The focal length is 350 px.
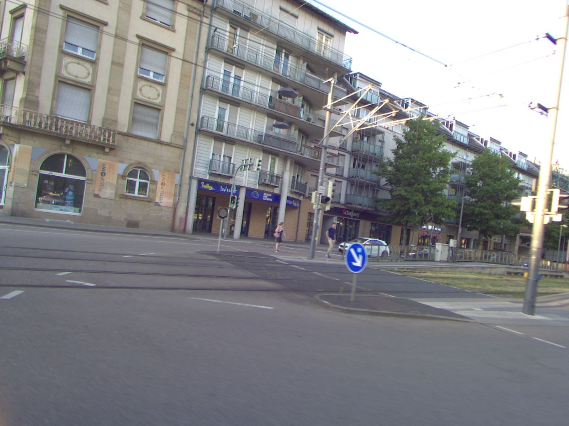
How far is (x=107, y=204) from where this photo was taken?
22138 millimetres

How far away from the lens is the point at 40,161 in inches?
804

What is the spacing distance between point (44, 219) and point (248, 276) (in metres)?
16.6

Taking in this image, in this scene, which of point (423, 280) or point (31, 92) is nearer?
point (423, 280)

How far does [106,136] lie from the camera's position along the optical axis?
2155cm

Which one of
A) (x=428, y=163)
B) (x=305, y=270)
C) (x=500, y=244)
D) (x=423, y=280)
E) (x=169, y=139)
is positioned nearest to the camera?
(x=305, y=270)

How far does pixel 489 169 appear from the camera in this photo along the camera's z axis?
44.3m

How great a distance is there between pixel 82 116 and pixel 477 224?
42.2 m

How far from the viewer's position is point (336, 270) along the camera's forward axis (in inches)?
544

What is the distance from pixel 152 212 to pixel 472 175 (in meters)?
40.4

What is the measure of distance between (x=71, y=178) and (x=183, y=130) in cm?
719

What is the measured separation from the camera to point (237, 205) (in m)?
27.1

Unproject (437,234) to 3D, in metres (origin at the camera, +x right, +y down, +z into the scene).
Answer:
(20.53, 2.80, 45.91)

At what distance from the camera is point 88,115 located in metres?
21.5

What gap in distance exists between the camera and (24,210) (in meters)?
20.1

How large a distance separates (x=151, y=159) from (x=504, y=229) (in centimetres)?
4095

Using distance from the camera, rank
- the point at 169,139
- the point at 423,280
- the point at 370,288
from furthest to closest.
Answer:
1. the point at 169,139
2. the point at 423,280
3. the point at 370,288

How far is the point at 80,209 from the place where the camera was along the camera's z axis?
854 inches

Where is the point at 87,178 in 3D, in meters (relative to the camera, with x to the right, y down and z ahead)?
(-11.61, -1.96, 21.56)

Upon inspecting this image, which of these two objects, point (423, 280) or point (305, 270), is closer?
point (305, 270)

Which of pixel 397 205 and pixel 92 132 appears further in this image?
pixel 397 205

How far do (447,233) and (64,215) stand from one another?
43841 millimetres

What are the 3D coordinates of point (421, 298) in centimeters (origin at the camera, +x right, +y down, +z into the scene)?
(373, 225, 931)
